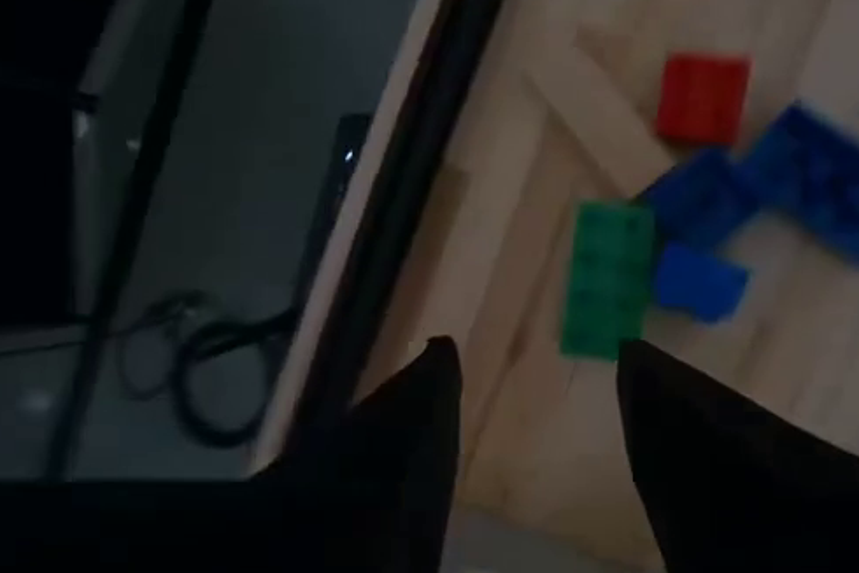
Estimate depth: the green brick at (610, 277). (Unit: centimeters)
22.6
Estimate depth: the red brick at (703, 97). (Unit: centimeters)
21.8
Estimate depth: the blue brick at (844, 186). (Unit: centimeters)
20.5
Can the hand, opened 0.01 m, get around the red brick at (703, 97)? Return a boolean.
False
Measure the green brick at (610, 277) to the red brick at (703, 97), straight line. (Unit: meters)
0.078
